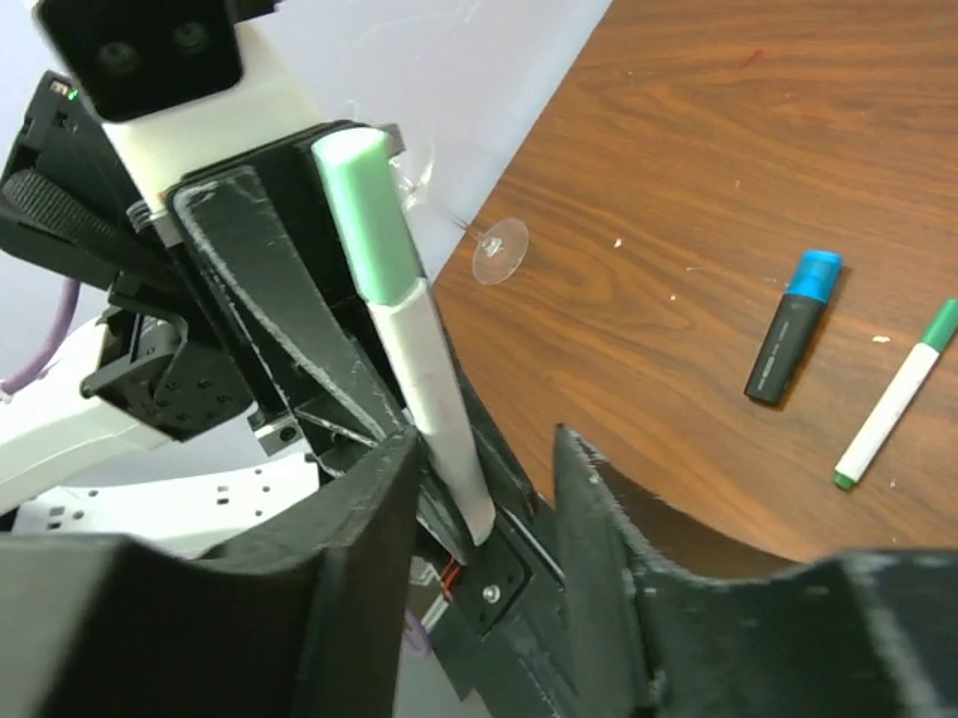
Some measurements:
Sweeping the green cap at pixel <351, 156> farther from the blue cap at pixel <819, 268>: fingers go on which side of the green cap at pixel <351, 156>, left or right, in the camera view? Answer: Right
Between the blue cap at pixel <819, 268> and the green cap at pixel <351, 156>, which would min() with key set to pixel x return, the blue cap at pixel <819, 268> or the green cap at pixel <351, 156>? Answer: The green cap
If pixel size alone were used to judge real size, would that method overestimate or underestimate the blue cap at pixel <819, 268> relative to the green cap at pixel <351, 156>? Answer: Underestimate
